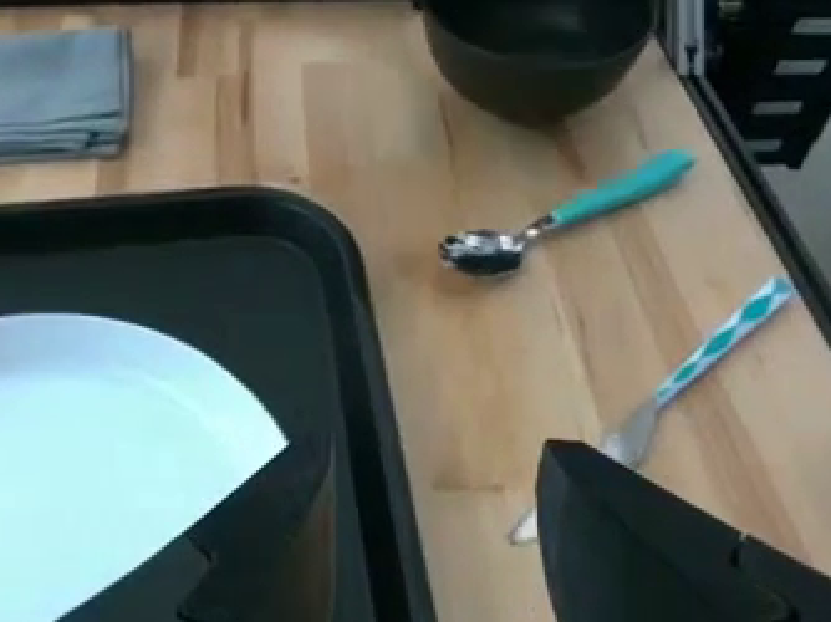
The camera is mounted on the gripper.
Prompt: How far away along the pointing direction is the tray located at (222, 267) from the gripper fingertips? Roughly is fine. Tell me briefly.
Response: 13 inches along the approach axis.

Prompt: you're the gripper. is the teal handle located at (660, 172) less than 10 inches from your fingertips? True or false?
Response: False.

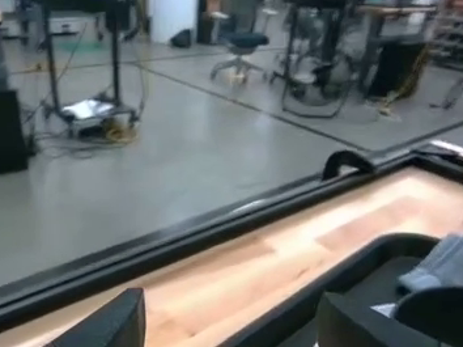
Prompt: How far away along the pointing direction is the tray located at (281, 335) from the gripper fingertips? Roughly is fine. Tell me briefly.
Response: 9 inches along the approach axis.

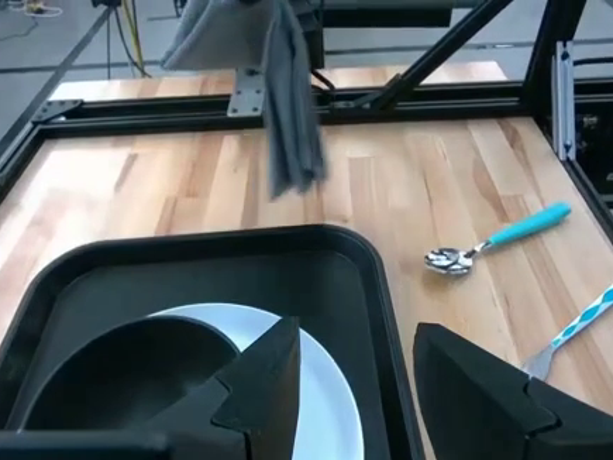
Prompt: How far away along the pointing direction is the grey napkin located at (234, 34) from the gripper fingertips? Roughly is fine. Tell me briefly.
Response: 11 inches along the approach axis.

